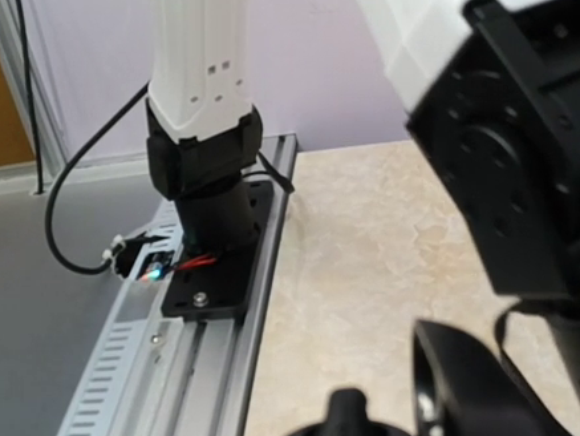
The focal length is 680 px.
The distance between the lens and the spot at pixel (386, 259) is 544 mm.
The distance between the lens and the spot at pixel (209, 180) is 529 mm.
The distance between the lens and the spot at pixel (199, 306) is 521 mm.
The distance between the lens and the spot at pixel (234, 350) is 487 mm.
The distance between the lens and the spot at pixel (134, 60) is 746 mm.
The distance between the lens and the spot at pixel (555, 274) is 181 mm.
